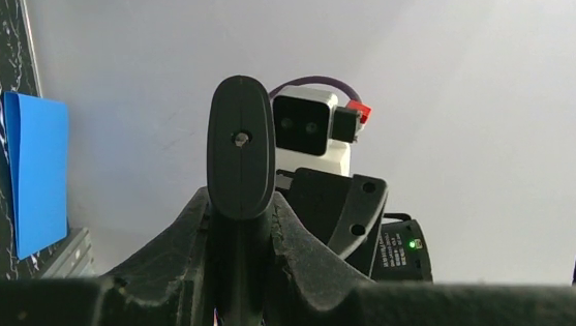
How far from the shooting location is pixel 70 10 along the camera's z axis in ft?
2.30

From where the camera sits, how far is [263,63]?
2.448ft

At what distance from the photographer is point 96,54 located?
0.72m

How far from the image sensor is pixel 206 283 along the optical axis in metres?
0.09

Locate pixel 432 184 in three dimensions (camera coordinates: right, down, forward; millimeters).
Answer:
(257, 38, 829)

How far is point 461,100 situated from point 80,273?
73.6 cm

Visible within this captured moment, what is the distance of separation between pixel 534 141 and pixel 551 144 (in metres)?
0.03

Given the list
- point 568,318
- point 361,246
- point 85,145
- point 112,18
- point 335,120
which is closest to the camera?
point 568,318

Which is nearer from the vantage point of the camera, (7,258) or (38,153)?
(7,258)

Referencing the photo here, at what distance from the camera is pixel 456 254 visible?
0.88 metres

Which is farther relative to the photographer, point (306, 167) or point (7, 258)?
point (7, 258)

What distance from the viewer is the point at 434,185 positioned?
2.725 ft

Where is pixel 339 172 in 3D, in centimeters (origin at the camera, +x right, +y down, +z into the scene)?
(3.4, 0.6, 31.1)

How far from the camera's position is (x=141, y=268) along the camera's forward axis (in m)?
0.08

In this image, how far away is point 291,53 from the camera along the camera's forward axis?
74.4 centimetres

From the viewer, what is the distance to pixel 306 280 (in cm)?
7.7

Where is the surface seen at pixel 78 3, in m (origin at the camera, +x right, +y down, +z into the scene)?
(-0.348, -0.264, 0.698)

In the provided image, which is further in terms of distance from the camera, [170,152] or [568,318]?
[170,152]

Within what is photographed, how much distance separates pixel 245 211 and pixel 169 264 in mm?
18

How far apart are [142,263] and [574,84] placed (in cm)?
88.0

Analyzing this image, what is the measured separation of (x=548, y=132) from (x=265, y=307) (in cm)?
84.1

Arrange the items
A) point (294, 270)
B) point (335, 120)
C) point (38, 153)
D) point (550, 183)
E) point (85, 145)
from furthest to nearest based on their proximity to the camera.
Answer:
point (550, 183), point (85, 145), point (38, 153), point (335, 120), point (294, 270)

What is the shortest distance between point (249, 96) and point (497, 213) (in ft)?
2.81
